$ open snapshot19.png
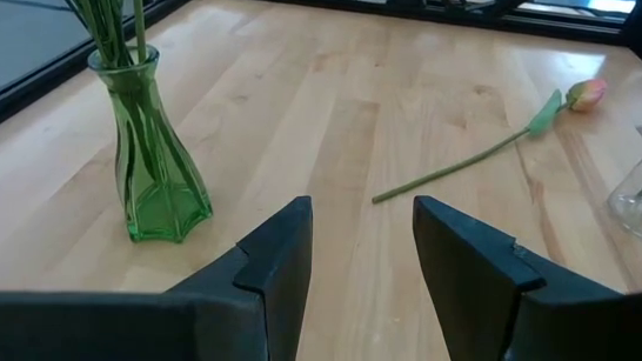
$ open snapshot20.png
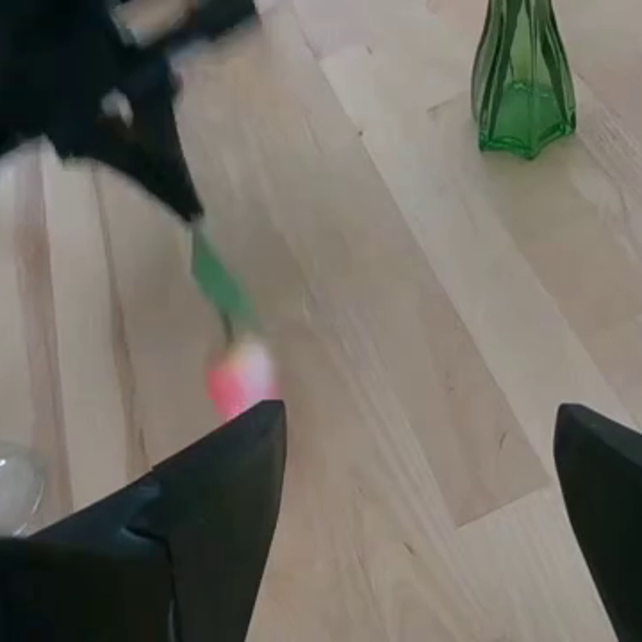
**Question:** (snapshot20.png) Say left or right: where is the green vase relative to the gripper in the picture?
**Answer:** right

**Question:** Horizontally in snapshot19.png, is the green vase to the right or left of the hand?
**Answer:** left

